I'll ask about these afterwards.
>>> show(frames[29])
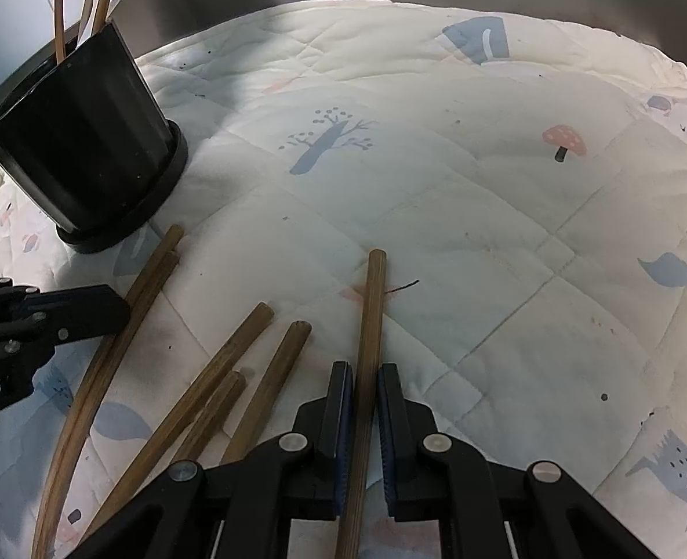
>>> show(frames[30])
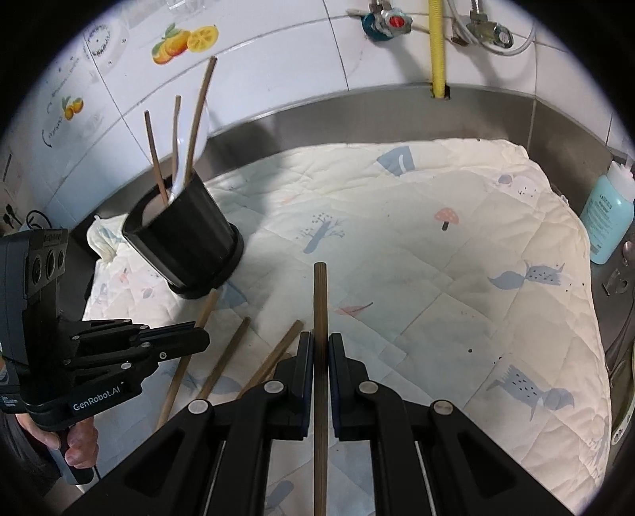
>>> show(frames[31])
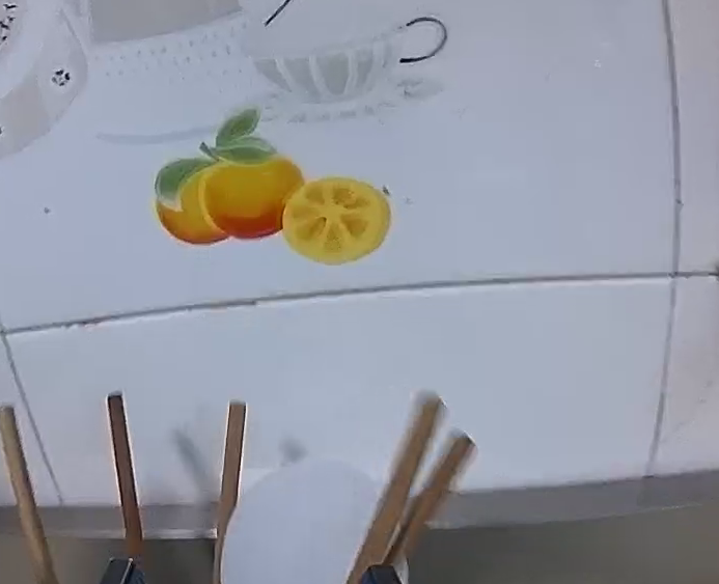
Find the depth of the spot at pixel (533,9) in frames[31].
The camera is separated from the spot at pixel (533,9) in frames[31] by 238mm.
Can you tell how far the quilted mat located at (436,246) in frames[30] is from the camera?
The scene depth at the quilted mat located at (436,246) in frames[30] is 210mm.
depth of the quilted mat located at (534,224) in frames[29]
The distance from the camera to the quilted mat located at (534,224) in frames[29] comes out to 143mm.
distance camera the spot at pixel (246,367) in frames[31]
The spot at pixel (246,367) in frames[31] lies at roughly 291mm from the camera.
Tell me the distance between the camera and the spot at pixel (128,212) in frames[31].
The z-distance from the camera to the spot at pixel (128,212) in frames[31] is 267mm.
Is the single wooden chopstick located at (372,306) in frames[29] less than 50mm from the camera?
no
